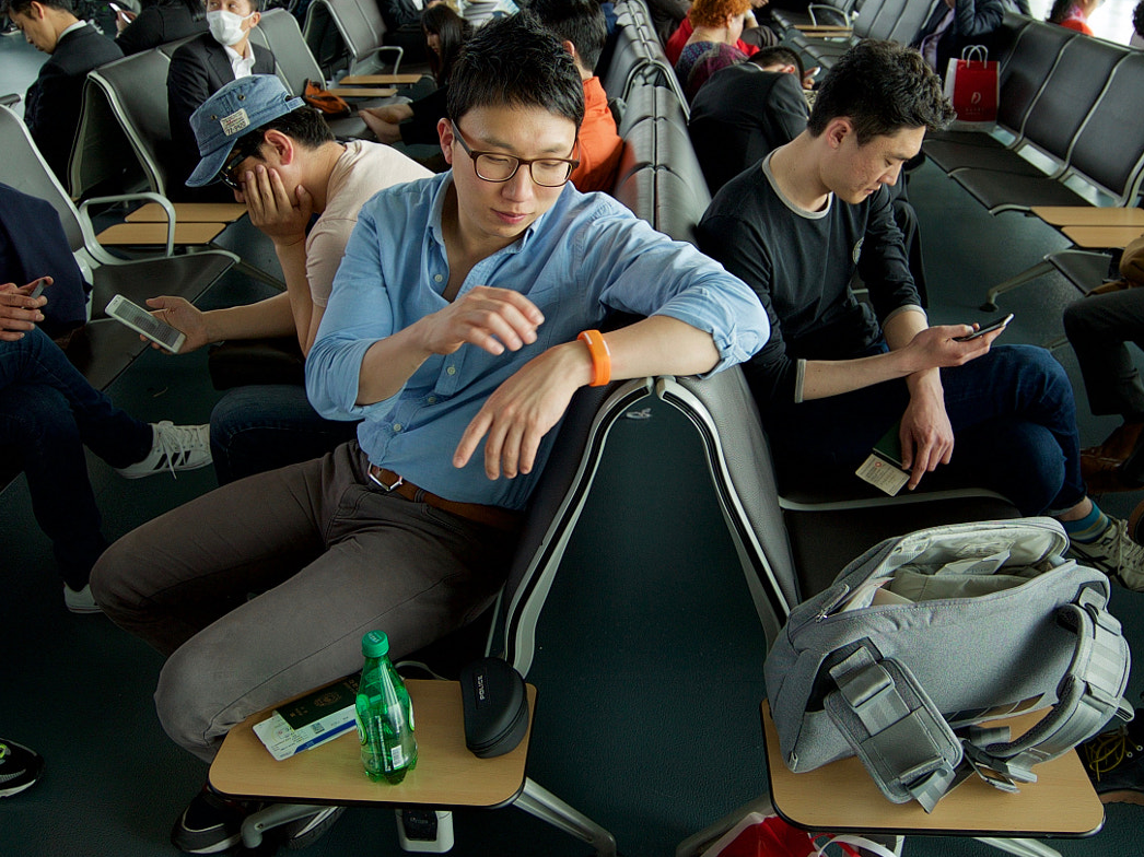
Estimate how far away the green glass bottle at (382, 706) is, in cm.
137.5
